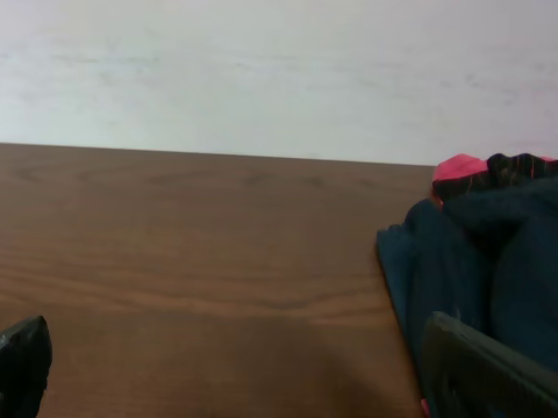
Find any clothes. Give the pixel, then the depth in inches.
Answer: (515, 267), 13.2 inches
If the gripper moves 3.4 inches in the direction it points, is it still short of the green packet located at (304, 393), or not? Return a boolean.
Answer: I don't see a green packet.
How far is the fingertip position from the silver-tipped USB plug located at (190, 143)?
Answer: I can't answer that: there isn't a silver-tipped USB plug in the photo.
